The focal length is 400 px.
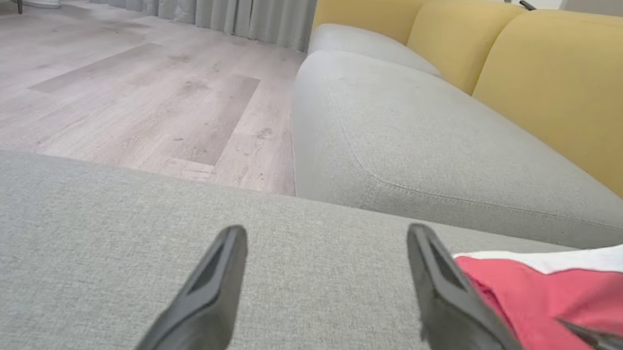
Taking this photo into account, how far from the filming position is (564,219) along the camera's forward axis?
1.953 feet

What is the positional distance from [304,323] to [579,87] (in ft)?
3.49

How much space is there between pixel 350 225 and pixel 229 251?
264 mm

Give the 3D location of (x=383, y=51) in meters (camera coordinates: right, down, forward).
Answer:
(0.339, -0.579, 1.931)

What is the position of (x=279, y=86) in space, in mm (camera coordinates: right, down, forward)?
(-173, -482, 2268)

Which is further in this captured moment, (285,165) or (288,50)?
(288,50)

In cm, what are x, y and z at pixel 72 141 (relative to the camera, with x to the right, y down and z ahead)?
(-67.7, -9.5, 116.4)

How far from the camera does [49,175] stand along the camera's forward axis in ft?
1.08

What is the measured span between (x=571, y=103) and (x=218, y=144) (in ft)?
3.39

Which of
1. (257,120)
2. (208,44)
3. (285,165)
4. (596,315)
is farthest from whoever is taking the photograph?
(208,44)

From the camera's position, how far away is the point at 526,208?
1.925 feet

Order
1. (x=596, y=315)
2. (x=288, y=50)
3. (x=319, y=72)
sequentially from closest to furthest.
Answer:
(x=596, y=315), (x=319, y=72), (x=288, y=50)

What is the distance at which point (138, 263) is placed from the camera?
0.24 metres

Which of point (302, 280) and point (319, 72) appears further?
point (319, 72)

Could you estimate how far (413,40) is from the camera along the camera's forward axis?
2.53 meters

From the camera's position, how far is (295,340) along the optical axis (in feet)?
0.68

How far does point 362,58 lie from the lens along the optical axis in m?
1.37

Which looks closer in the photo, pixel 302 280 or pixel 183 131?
pixel 302 280

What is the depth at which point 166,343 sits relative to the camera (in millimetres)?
69

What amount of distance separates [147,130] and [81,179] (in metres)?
1.08

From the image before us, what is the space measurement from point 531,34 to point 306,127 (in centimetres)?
85.4

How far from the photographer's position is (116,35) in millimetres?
2471

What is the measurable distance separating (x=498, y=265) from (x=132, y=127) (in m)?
1.31
